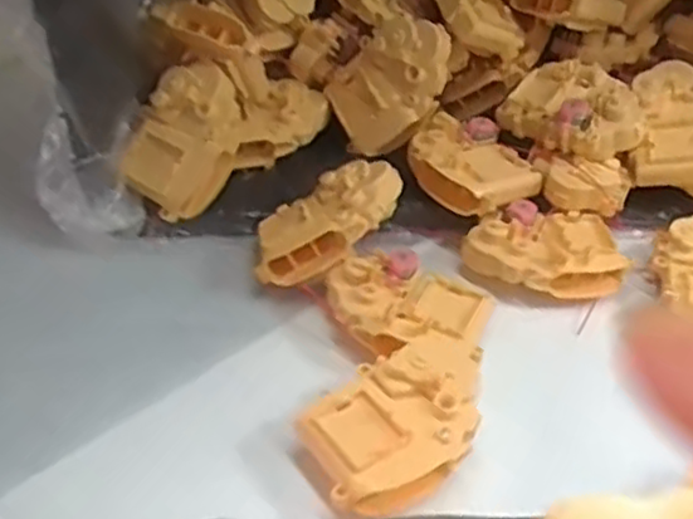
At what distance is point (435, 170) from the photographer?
0.546m

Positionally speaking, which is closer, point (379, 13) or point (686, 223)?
point (686, 223)

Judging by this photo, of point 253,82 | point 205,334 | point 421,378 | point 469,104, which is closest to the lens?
point 421,378

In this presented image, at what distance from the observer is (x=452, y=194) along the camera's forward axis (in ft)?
1.780

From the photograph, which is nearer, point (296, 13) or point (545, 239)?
point (545, 239)

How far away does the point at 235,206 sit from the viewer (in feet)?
1.856

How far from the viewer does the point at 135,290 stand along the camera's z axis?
51.7 centimetres

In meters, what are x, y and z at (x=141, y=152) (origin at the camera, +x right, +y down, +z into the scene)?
(-0.132, -0.069, 0.540)

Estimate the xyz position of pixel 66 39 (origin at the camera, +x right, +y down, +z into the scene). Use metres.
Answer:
(-0.161, -0.126, 0.483)

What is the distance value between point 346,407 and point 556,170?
23.1 centimetres

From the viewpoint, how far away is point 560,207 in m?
0.541

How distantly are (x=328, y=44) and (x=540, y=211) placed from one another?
199mm

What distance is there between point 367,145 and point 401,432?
0.251m

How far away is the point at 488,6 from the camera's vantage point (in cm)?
58.4

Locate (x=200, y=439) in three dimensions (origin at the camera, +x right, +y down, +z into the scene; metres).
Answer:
(-0.085, 0.105, 0.483)

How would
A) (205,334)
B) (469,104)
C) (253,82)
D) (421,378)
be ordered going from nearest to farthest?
(421,378)
(205,334)
(253,82)
(469,104)

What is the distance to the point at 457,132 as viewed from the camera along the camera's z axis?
22.94 inches

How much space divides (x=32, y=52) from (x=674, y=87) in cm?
41.1

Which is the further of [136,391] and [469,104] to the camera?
[469,104]

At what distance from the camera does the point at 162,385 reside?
46.6cm

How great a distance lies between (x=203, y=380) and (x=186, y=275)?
80mm

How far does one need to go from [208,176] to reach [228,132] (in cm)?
3.1

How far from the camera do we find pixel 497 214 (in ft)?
1.765
